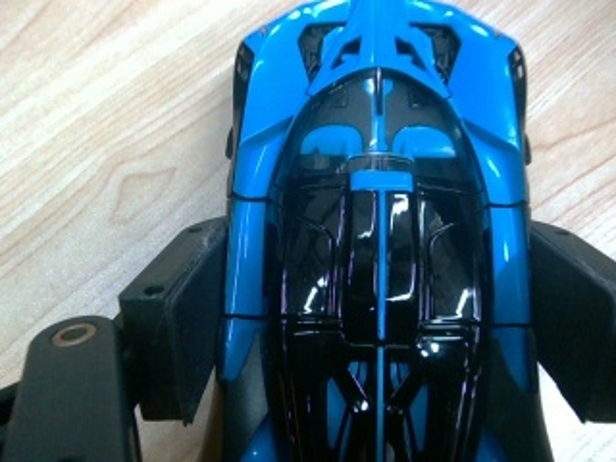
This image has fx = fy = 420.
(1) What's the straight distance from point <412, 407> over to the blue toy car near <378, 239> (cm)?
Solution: 3.0
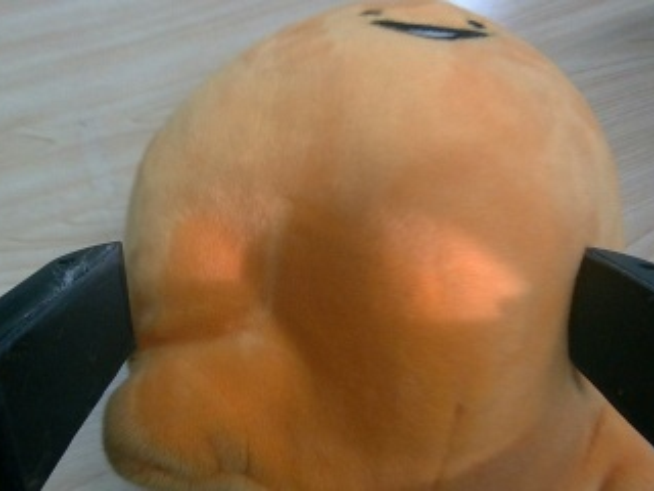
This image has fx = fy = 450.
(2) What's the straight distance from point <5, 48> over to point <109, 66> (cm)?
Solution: 6.6
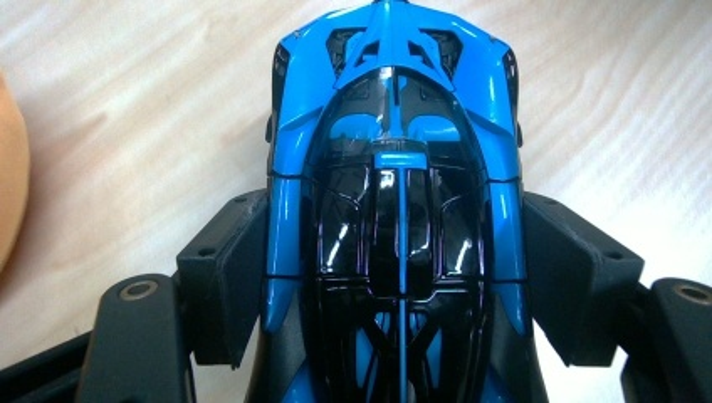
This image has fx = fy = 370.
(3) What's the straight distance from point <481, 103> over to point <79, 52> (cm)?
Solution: 21.4
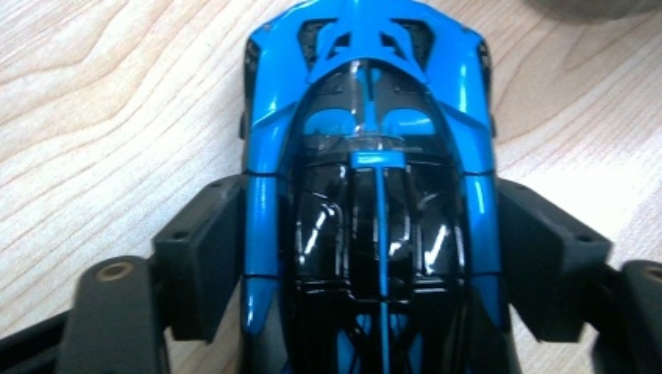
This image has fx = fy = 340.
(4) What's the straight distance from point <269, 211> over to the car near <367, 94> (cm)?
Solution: 3.5
